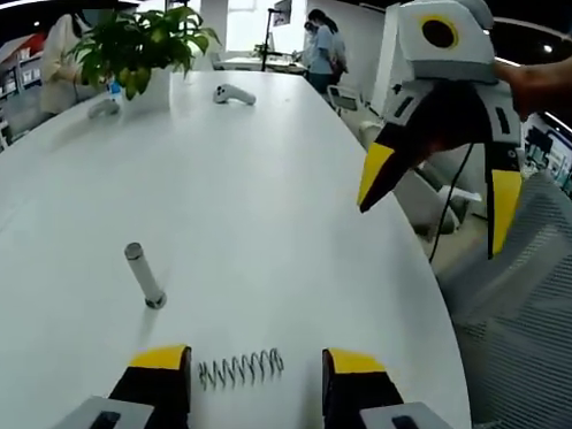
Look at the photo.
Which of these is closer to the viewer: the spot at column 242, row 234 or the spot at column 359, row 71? The spot at column 242, row 234 sits closer.
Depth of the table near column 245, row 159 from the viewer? The camera is 0.349 m from the table near column 245, row 159.
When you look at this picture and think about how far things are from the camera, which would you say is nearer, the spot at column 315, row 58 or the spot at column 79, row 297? Pretty sure it's the spot at column 79, row 297.
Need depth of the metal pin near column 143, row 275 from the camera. Roughly 0.130 m.
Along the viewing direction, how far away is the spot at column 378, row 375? Close to 0.077 m.
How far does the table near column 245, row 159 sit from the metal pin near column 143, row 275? ~0.251 m
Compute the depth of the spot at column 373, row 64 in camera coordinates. Looks like 4.130 m.
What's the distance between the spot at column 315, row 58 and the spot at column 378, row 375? Around 2.998 m.
